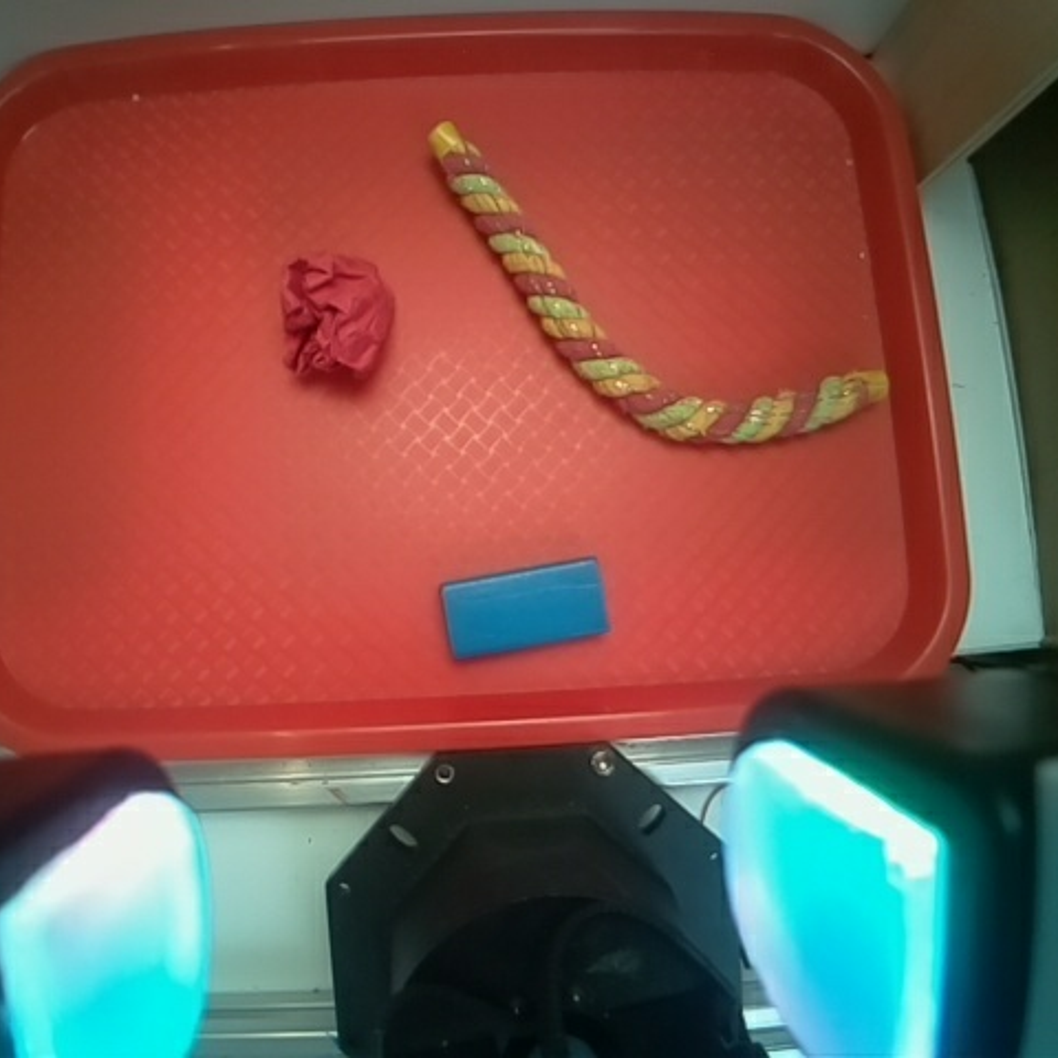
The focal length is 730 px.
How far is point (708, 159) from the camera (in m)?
0.303
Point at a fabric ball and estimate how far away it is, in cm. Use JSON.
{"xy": [338, 316], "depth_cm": 25.9}
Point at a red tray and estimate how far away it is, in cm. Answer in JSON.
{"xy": [159, 664], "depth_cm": 28.4}
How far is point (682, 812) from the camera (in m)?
0.268
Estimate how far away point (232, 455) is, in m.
0.290
